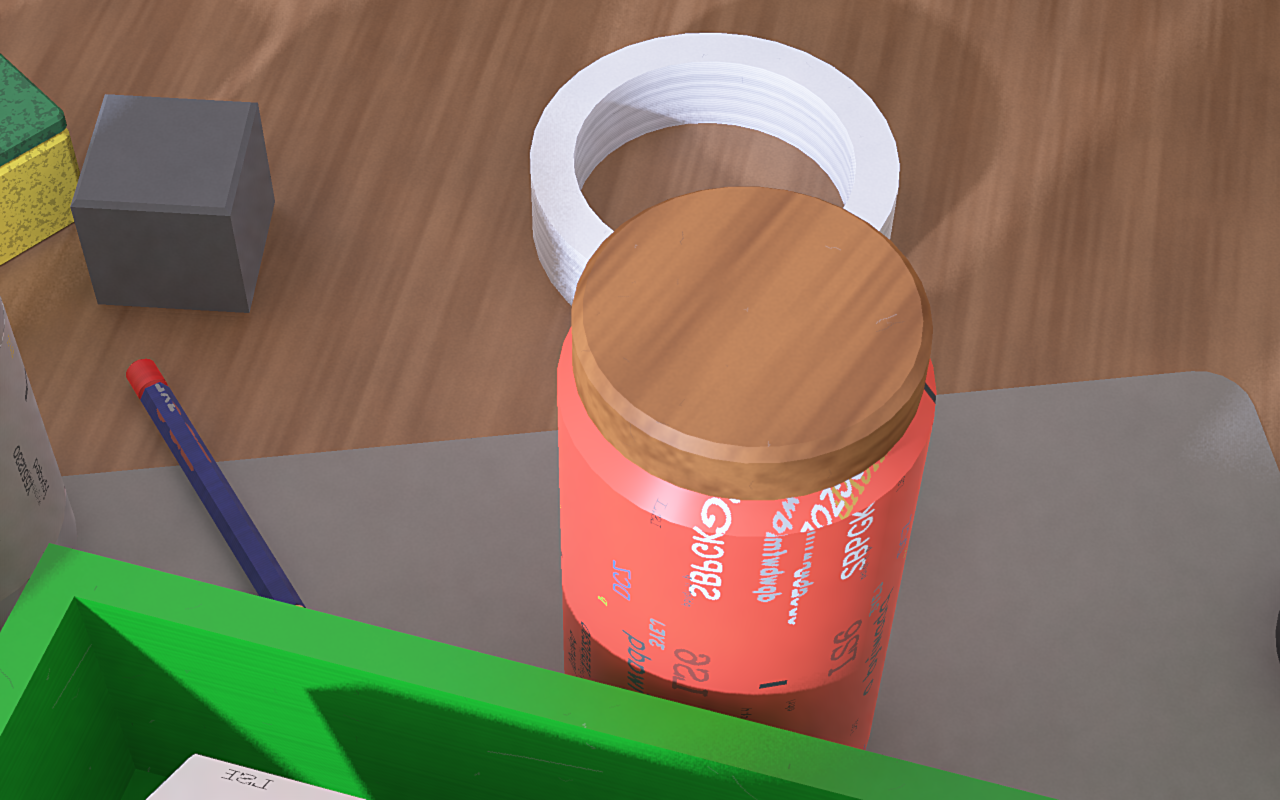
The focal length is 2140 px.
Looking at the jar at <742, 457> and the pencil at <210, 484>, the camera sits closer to the jar.
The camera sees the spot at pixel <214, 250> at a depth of 0.551 m.
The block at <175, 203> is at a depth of 0.540 m.
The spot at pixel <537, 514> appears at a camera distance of 0.533 m.
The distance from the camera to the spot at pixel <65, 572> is 0.431 m.
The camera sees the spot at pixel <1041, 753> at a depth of 0.494 m.
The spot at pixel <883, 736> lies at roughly 0.496 m from the camera.
